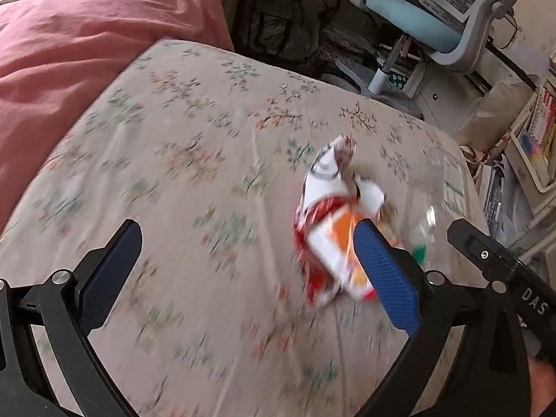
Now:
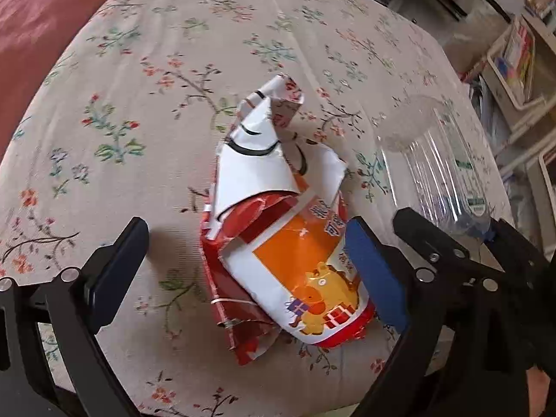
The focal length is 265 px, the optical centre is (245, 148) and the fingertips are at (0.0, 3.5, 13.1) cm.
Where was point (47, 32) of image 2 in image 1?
out of view
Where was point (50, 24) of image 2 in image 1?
[2, 173]
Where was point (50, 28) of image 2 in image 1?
[2, 179]
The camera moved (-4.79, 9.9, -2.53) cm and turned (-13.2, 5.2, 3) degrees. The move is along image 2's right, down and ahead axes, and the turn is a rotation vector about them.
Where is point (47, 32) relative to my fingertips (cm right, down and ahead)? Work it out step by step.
Same point in image 1: out of view, so can't triangulate
Estimated depth ≈ 14.6 cm
Right of the camera ≈ -15.3 cm
Down from the camera ≈ -8.9 cm
From the fingertips = (right, down, depth) - fingertips = (-15.3, -8.9, 14.6) - (0.0, 3.5, 13.1) = (-15.3, -12.4, 1.5) cm
Between the fingers? no
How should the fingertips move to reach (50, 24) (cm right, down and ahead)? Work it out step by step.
Same point in image 1: (2, 173)
Lens distortion: too large to triangulate
Estimated depth ≈ 14.9 cm
Right of the camera ≈ -15.4 cm
Down from the camera ≈ -9.8 cm
From the fingertips = (right, down, depth) - fingertips = (-15.4, -9.8, 14.9) - (0.0, 3.5, 13.1) = (-15.4, -13.3, 1.8) cm
Between the fingers? no
